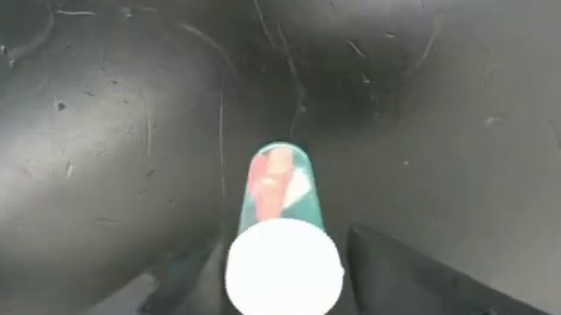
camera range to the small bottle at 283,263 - 3.4 inches
